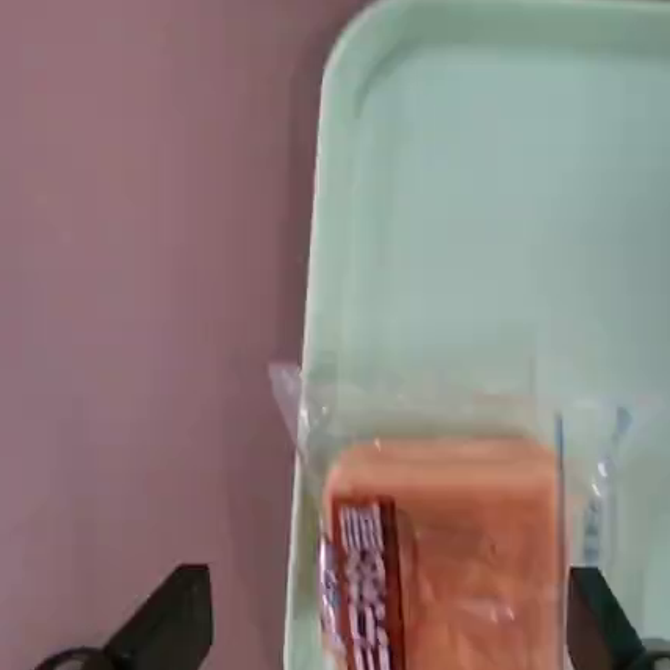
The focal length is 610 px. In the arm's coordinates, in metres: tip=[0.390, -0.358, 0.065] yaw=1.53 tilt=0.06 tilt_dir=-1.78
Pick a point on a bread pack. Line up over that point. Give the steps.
Bread pack: pixel (446, 565)
Going straight down, the gripper lands at: (399, 553)
Offset right in the image ≈ 0.013 m
Offset up in the image ≈ -0.003 m
Image right, in the arm's axes = (cos(yaw), sin(yaw)) = (cos(1.53), sin(1.53)) = (0.041, 0.999)
Image up, in the arm's axes = (-sin(yaw), cos(yaw)) = (-0.999, 0.041)
Move = offset right × image right + offset up × image up = 0.013 × (0.041, 0.999) + (-0.003) × (-0.999, 0.041) = (0.004, 0.013) m
Target = tip + move = (0.390, -0.358) + (0.004, 0.013) = (0.394, -0.345) m
Distance to move = √(0.004² + 0.013²) = 0.014 m
Lined up already (within 0.02 m)? 0.014 < 0.02, so yes
